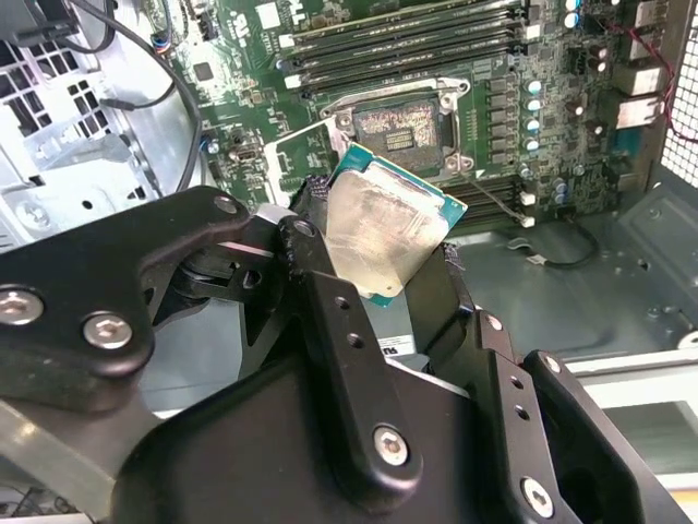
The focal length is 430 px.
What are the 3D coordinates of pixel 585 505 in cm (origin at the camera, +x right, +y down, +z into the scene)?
(4.8, 5.0, 8.6)

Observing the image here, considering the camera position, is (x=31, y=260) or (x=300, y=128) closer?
(x=31, y=260)

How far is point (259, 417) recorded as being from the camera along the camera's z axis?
6.4cm

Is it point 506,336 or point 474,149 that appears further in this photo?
point 474,149

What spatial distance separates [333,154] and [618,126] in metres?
0.19

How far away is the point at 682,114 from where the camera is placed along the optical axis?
0.25 m

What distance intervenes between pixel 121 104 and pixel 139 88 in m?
0.02

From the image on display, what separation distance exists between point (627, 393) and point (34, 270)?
0.28m

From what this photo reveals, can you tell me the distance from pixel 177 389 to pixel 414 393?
237mm

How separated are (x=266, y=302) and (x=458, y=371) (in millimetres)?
50

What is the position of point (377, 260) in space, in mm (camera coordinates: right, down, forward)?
(11, 0, 153)

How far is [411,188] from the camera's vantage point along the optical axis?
13.8 centimetres

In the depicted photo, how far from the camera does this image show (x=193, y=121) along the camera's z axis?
29.0 centimetres

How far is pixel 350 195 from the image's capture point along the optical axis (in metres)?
0.14

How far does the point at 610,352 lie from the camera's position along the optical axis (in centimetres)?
23.5

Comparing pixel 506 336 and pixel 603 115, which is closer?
pixel 506 336

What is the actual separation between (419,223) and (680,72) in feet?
0.72

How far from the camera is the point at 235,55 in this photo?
11.03 inches

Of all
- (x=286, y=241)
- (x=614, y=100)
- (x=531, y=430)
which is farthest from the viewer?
(x=614, y=100)

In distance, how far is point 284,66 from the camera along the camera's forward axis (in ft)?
0.88

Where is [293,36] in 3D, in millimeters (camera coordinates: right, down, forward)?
(-32, -133, 257)

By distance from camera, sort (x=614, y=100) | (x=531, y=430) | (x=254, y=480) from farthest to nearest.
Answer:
(x=614, y=100) → (x=531, y=430) → (x=254, y=480)

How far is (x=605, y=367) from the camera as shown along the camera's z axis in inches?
8.99
